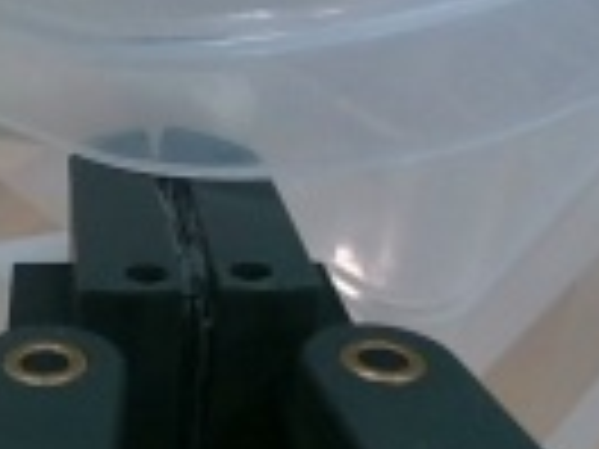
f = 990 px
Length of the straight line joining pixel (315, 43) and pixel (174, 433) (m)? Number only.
0.044

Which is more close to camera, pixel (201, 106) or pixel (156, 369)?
pixel (156, 369)

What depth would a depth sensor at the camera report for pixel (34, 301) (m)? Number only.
0.091

